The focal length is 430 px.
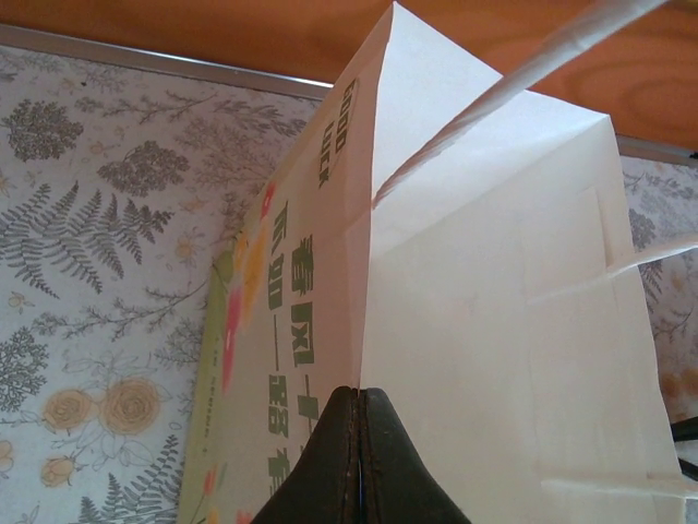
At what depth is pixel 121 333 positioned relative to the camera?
1.082 feet

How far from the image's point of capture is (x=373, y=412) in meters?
0.077

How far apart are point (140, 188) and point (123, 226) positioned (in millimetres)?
39

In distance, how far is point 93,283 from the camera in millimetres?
336

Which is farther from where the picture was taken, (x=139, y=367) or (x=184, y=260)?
(x=184, y=260)

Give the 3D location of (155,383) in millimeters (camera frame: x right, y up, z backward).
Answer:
(-149, -94, -325)

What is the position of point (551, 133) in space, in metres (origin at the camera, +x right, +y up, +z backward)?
(0.096, 0.061, -0.201)

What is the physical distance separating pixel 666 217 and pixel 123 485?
71.9 centimetres

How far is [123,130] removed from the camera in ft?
1.275

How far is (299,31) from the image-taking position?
0.444 m

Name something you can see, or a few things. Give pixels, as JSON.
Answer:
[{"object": "bag", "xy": [491, 328]}]

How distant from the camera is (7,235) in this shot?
0.328m

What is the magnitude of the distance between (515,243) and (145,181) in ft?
1.033

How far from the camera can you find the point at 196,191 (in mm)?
391

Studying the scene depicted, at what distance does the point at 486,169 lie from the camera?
0.222 metres

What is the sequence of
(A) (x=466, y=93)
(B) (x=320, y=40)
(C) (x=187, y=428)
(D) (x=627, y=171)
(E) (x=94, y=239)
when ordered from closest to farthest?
1. (A) (x=466, y=93)
2. (C) (x=187, y=428)
3. (E) (x=94, y=239)
4. (B) (x=320, y=40)
5. (D) (x=627, y=171)

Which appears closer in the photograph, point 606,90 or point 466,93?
point 466,93

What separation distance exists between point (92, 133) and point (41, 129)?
38mm
